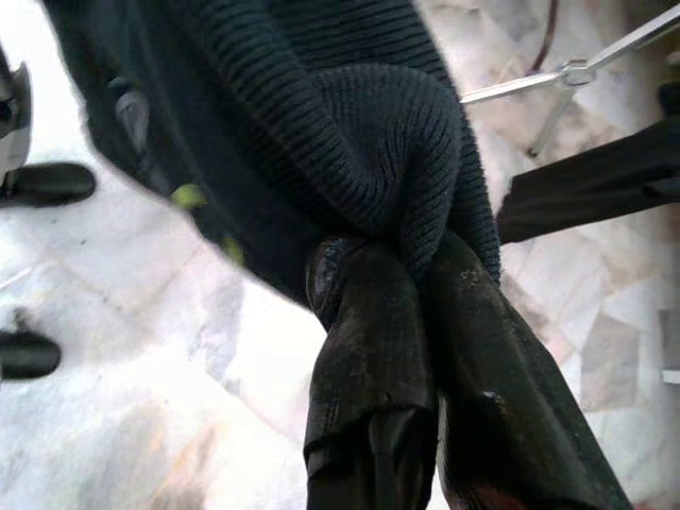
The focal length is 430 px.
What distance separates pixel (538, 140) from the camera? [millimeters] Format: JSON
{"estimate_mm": 1199}
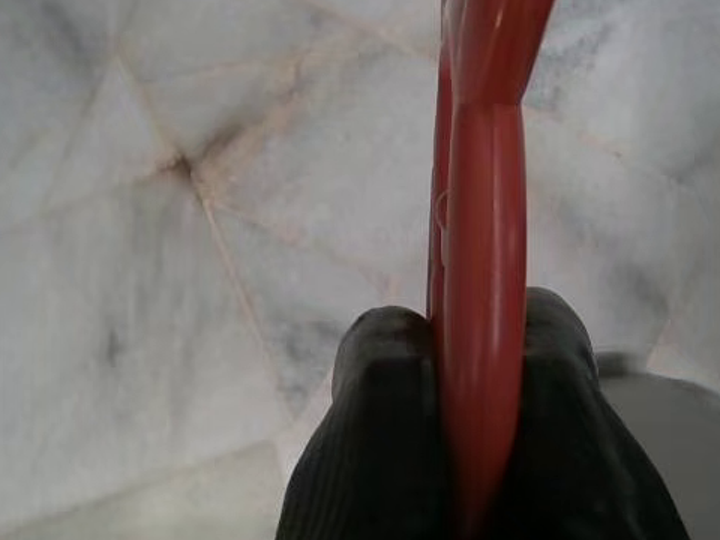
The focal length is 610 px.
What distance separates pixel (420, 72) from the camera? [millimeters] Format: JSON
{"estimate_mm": 653}
